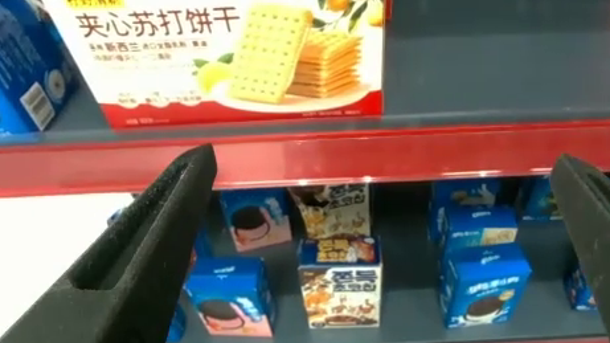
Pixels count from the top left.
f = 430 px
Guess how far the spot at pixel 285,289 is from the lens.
0.691 metres, roughly.
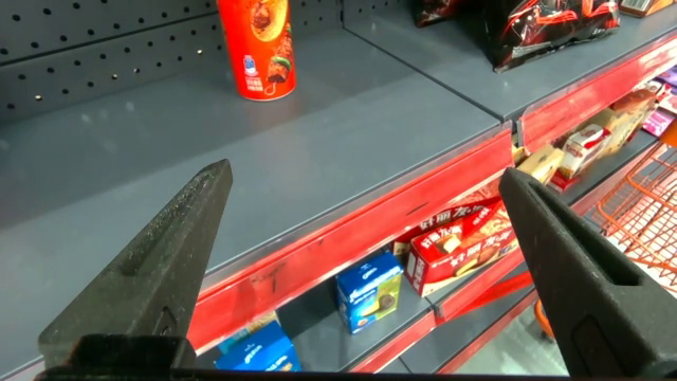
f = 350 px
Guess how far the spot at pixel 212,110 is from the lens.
0.357 metres, roughly.
